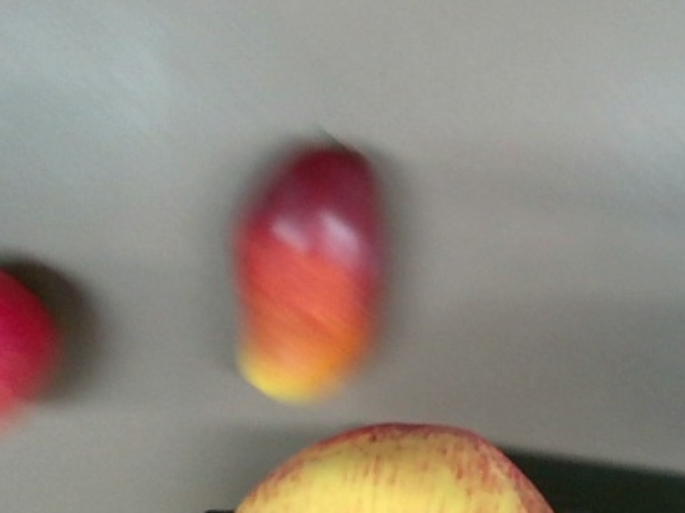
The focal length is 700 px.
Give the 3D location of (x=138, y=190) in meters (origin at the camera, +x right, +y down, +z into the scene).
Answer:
(-0.097, -0.031, 0.358)

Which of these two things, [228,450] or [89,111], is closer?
[89,111]

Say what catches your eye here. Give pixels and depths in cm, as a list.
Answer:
- oblong red-and-yellow fruit [309, 295]: 30.4 cm

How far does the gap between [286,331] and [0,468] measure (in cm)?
19.3

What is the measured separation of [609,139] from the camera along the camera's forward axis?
0.337 meters

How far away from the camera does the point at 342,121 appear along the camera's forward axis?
1.130ft

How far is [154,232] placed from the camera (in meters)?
0.362

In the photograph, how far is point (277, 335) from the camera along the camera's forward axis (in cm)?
31.2

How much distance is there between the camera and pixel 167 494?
1.273 feet

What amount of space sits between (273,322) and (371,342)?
0.070 meters

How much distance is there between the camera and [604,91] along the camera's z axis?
0.333 meters

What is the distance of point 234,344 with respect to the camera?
36.9 cm

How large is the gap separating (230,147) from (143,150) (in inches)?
1.63

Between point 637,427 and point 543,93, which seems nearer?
point 543,93

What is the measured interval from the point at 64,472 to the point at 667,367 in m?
0.329

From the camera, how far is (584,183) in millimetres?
341

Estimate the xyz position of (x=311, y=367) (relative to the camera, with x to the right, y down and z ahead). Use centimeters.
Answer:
(-1.3, 5.0, 31.8)

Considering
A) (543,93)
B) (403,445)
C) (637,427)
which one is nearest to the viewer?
(403,445)
